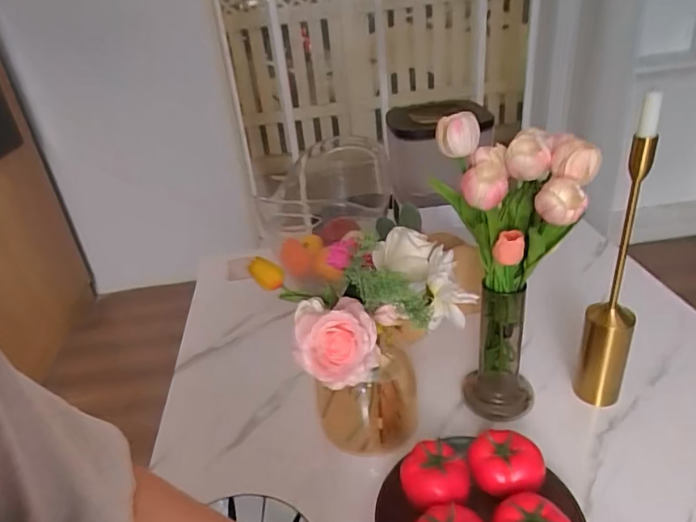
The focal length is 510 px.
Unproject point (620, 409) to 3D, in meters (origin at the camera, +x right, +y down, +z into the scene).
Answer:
(0.380, 0.207, 0.735)

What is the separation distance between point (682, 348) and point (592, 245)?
13.29 inches

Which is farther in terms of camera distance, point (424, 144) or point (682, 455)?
point (424, 144)

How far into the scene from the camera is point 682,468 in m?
0.64

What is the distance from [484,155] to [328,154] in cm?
67.9

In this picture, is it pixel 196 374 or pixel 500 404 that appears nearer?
pixel 500 404

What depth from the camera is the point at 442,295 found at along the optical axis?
597 millimetres

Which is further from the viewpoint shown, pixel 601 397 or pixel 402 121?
pixel 402 121

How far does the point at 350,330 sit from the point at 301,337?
5.9 centimetres

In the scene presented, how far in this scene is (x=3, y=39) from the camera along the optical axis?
1.99m

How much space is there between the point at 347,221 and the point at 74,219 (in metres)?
1.92

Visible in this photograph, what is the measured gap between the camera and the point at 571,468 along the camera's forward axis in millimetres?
658

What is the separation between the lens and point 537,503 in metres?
0.54

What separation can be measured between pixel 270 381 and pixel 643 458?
22.14 inches

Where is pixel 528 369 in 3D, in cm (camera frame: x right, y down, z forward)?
(27.9, 16.8, 80.9)

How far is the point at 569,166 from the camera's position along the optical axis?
0.51 metres

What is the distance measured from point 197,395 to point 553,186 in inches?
26.40

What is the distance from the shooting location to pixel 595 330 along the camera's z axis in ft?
2.29

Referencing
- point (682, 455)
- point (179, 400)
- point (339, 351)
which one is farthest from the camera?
point (179, 400)

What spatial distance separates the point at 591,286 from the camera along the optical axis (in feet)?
3.39

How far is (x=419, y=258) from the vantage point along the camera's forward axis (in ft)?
2.00

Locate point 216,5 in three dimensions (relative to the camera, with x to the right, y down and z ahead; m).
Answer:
(-0.650, -1.259, 2.506)

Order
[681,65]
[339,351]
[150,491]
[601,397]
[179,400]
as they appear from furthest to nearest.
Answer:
[681,65] > [179,400] > [601,397] > [339,351] > [150,491]
